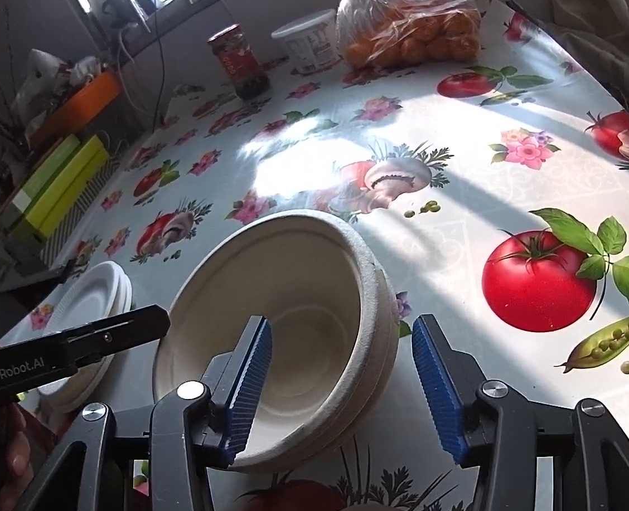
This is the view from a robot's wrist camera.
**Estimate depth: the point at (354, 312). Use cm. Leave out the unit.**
17.4

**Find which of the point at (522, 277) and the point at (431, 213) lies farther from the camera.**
point at (431, 213)

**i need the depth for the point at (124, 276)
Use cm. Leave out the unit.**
32.6

